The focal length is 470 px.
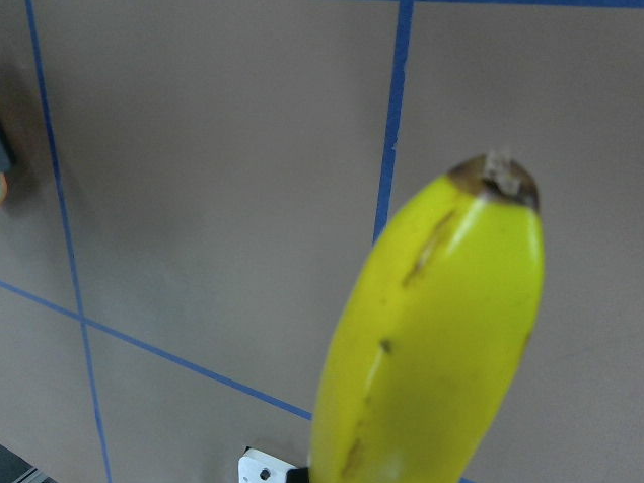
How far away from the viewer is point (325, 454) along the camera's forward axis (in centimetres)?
11.9

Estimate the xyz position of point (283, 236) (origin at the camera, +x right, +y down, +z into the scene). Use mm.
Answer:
(-35, -4, 428)

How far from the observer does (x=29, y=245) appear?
0.626 metres

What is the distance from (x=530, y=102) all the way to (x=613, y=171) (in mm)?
67

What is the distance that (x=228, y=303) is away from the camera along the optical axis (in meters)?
0.491

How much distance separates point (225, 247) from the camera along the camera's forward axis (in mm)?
465

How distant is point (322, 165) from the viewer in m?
0.384

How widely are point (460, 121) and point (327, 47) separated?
11.4cm

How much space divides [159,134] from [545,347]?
1.270 feet

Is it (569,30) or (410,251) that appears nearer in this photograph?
(410,251)

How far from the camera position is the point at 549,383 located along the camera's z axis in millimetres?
358

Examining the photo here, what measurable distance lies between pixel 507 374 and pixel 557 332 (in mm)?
282

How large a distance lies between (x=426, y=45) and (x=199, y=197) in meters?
0.255

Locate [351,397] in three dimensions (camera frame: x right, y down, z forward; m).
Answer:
(0.007, 0.036, 0.107)

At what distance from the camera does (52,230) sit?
1.942 ft

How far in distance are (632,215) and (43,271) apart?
2.200 ft

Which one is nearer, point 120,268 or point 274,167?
point 274,167

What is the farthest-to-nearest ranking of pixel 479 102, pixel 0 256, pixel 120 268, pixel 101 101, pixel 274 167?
1. pixel 0 256
2. pixel 120 268
3. pixel 101 101
4. pixel 274 167
5. pixel 479 102

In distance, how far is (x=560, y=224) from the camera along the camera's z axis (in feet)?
1.038

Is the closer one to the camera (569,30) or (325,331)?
(569,30)

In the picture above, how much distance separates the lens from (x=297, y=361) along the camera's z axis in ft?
1.554

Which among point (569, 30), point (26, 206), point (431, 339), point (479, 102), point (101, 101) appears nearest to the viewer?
point (431, 339)

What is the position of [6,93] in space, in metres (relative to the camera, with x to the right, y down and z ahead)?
(-0.366, -0.171, 0.540)
